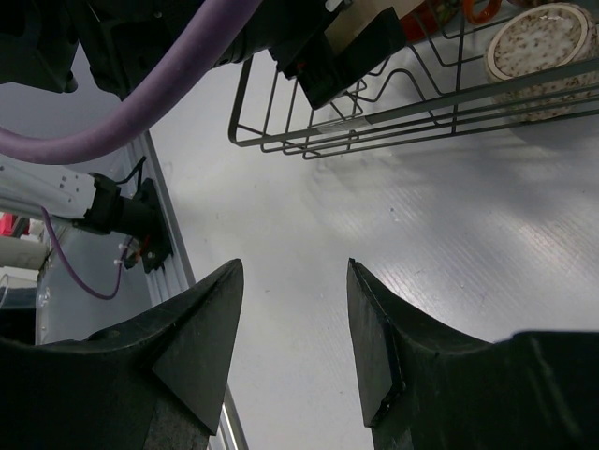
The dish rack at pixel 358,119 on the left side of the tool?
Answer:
No.
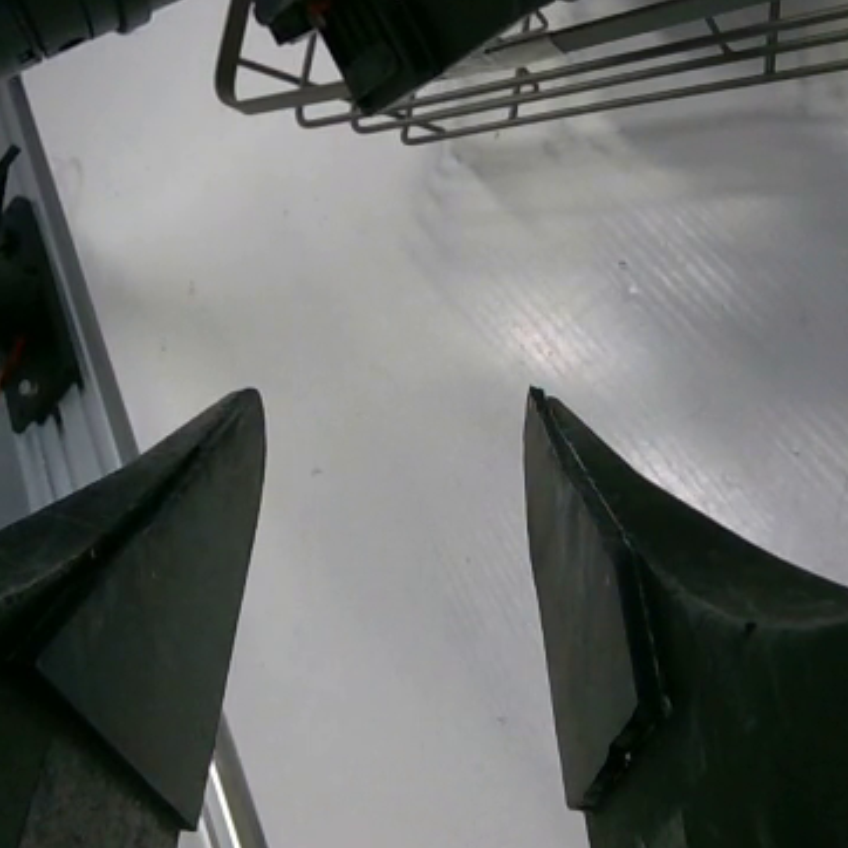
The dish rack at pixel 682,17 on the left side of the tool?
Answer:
No.
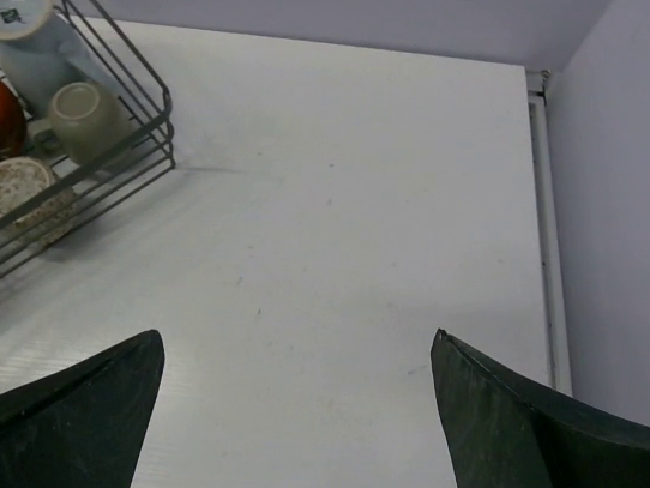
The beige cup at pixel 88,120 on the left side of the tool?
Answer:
Yes.
